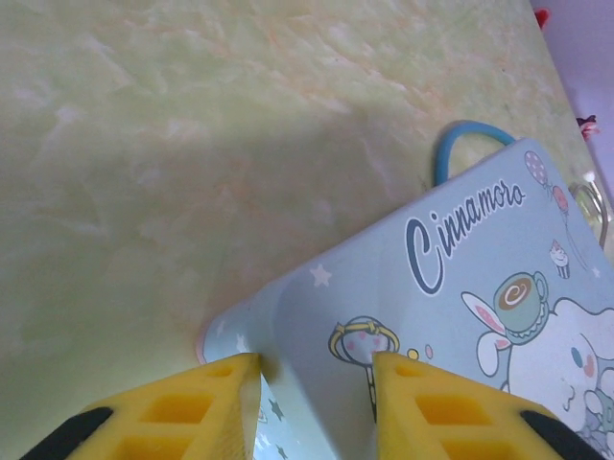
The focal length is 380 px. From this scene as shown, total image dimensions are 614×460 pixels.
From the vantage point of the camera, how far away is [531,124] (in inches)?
15.48

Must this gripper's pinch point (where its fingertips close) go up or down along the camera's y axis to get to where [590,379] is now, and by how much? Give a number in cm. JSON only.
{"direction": "down", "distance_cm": 3.0}

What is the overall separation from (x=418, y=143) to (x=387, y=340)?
196mm

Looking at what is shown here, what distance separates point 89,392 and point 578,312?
0.19 metres

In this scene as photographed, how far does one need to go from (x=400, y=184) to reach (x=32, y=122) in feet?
0.63

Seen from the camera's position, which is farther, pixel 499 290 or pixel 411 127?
pixel 411 127

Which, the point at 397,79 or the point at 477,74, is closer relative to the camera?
the point at 397,79

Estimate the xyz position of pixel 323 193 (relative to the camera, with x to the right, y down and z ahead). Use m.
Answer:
(0.009, -0.020, 0.204)

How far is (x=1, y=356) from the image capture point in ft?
0.37

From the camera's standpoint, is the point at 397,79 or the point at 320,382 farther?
the point at 397,79

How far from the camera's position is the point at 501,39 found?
0.41 meters

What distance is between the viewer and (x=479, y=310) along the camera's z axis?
12.7cm

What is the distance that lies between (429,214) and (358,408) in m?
0.07

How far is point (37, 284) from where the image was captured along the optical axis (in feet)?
0.40

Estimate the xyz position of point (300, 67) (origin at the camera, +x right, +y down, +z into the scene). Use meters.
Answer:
(-0.004, -0.095, 0.220)

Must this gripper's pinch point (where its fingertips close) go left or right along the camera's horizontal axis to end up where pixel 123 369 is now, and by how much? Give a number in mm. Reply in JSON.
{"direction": "left", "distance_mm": 65}

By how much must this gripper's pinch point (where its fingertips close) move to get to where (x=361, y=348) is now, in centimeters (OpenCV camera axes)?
(1.3, 0.1, 0.3)

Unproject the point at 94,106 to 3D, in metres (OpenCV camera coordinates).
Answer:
(-0.084, -0.049, 0.148)

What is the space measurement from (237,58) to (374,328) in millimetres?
158

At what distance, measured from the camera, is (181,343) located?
0.14 metres

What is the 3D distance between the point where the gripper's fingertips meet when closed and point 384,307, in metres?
0.03

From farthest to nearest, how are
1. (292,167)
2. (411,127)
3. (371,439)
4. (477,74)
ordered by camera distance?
(477,74) → (411,127) → (292,167) → (371,439)

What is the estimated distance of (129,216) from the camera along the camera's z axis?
0.14 meters

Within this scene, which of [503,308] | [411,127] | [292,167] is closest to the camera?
[503,308]

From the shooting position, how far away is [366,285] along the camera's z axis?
0.348ft

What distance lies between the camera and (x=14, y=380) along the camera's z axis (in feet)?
0.37
